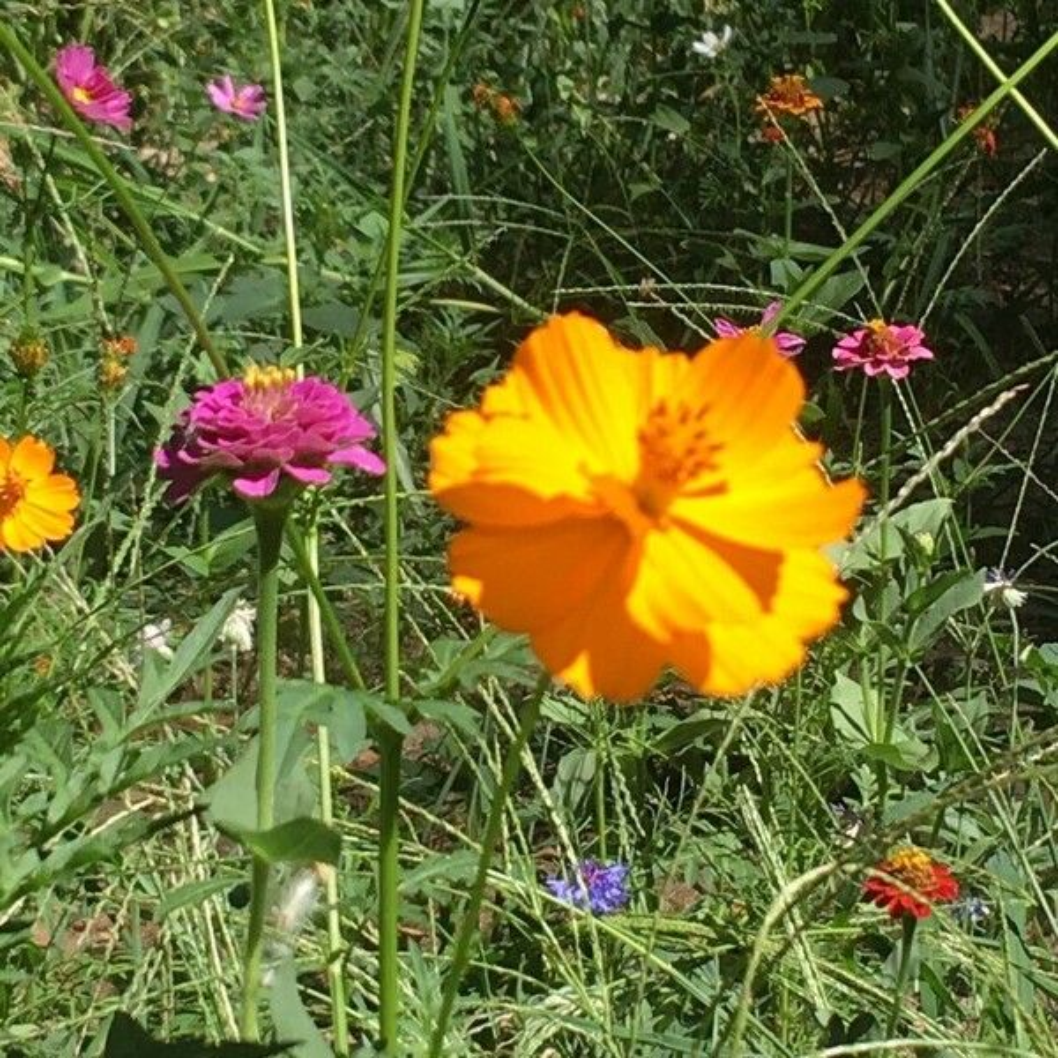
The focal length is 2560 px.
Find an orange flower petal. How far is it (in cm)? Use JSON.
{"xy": [778, 512], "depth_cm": 35.7}
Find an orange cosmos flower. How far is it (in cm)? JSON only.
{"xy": [646, 512], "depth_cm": 35.5}
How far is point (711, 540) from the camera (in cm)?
35.5
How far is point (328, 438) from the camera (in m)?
0.454
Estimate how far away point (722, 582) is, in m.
0.346
